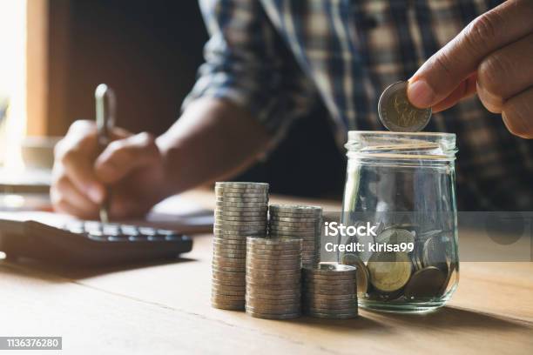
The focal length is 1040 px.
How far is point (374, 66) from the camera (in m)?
0.99
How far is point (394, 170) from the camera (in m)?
0.51
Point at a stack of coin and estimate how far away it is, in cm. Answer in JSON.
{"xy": [232, 238], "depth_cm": 50.0}
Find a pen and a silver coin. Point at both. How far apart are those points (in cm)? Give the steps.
Pen: at (104, 132), depth ≈ 91.5 cm
Silver coin: at (273, 280), depth ≈ 48.0 cm
Offset across the image ≈ 16.9 cm
Depth offset = 91.5 − 48.0 = 43.5 cm
Total distance = √(offset across the image² + depth offset²) = √(16.9² + 43.5²) = 46.7 cm
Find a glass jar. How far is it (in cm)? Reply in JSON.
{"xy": [401, 218], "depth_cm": 50.6}
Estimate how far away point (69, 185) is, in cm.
88.5
